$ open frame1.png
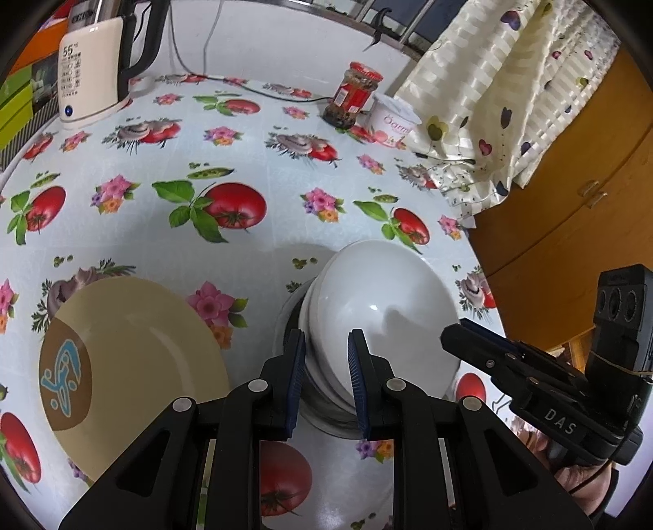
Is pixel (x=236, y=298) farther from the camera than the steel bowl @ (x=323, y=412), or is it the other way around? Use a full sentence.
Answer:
For pixel (x=236, y=298) versus the steel bowl @ (x=323, y=412), the deeper object is pixel (x=236, y=298).
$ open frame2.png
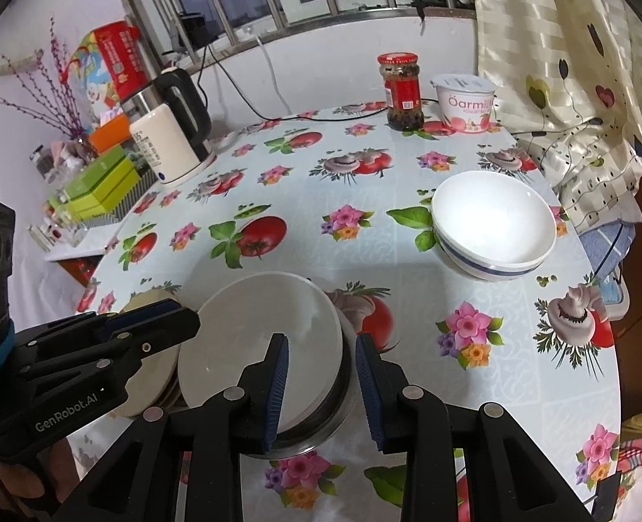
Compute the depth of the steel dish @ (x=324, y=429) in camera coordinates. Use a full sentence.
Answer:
In camera coordinates, the steel dish @ (x=324, y=429) has a depth of 138 mm.
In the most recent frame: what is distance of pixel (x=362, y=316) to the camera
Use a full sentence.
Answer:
The camera sees pixel (x=362, y=316) at a depth of 225 mm.
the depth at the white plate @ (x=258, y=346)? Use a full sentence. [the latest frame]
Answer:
The distance between the lens and the white plate @ (x=258, y=346) is 179 mm.
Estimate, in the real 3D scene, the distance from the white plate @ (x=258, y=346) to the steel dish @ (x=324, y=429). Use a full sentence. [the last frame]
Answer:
The direct distance between the white plate @ (x=258, y=346) and the steel dish @ (x=324, y=429) works out to 73 mm.
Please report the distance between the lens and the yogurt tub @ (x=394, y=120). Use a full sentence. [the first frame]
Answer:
Along the camera's viewing axis, the yogurt tub @ (x=394, y=120) is 415 mm out.
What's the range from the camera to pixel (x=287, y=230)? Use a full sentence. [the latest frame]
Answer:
From the lens, pixel (x=287, y=230) is about 320 mm away.
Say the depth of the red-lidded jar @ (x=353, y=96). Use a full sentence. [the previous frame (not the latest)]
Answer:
Seen from the camera, the red-lidded jar @ (x=353, y=96) lies at a depth of 366 mm.
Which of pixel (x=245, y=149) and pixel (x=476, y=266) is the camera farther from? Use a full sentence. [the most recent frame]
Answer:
Between pixel (x=245, y=149) and pixel (x=476, y=266), the greater distance from the camera belongs to pixel (x=245, y=149).
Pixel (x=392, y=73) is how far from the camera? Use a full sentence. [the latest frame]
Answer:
Along the camera's viewing axis, pixel (x=392, y=73) is 336 mm out.
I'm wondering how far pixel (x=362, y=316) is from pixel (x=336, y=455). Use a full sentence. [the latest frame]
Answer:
The 3D distance between pixel (x=336, y=455) and pixel (x=362, y=316) comes to 116 mm.
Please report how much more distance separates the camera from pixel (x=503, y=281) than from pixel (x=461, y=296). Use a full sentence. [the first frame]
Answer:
Taking pixel (x=461, y=296) as the reference, pixel (x=503, y=281) is farther away by 546 mm.
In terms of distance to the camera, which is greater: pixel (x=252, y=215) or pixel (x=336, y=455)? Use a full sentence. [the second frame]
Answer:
As for pixel (x=252, y=215) and pixel (x=336, y=455), the farther away is pixel (x=252, y=215).
